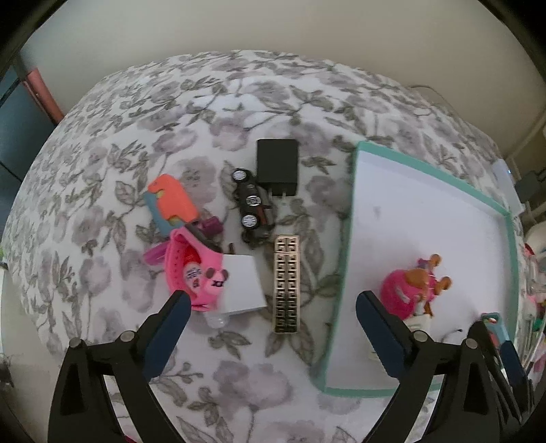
depth of the gold patterned bar at x=287, y=282
No need to be exact.
approx. 16 centimeters
which one is more distant the flowery blanket at x=238, y=102 or the white charger block at x=243, y=285
the flowery blanket
Work out how far the pink watch at x=195, y=272 is from the camera's viewpoint. No need to be exact.
approx. 16 centimeters
How far from the camera would you say point x=391, y=306 is? No need to be exact.
approx. 13 centimeters
Tell me the distance between the camera and the toy car at x=253, y=208. No need to be exact.
approx. 17 centimeters
